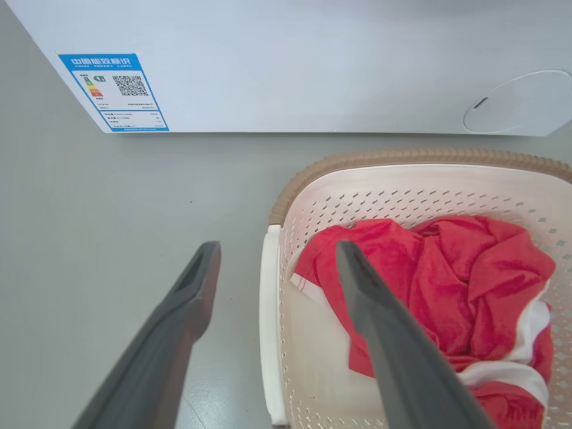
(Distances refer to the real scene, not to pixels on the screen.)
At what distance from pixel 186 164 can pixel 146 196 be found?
0.063m

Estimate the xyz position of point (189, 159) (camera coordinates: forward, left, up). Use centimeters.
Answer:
(37.4, 12.4, 7.0)

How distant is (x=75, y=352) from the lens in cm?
30.7

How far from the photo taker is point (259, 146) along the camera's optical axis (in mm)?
372

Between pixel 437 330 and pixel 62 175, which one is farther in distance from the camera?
pixel 62 175

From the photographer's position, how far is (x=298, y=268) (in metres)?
0.310

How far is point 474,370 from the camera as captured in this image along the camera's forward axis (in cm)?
23.0

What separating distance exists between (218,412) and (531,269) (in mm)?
327

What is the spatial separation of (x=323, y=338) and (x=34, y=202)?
39.1 cm

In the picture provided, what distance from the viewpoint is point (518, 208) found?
281 mm

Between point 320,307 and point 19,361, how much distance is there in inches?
13.48

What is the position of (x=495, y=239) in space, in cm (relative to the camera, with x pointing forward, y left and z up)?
(27.3, -19.9, -2.3)

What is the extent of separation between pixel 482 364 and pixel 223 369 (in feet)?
0.771

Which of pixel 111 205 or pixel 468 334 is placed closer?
pixel 468 334

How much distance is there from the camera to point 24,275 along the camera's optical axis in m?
0.329

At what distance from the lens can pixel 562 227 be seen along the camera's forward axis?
0.876 ft

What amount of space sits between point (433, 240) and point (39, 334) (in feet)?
1.443

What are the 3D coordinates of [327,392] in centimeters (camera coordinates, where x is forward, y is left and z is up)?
(28.1, -4.1, -17.8)

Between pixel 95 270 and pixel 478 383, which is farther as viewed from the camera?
pixel 95 270

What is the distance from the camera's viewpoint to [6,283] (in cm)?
32.6

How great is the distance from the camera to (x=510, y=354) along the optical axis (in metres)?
0.228
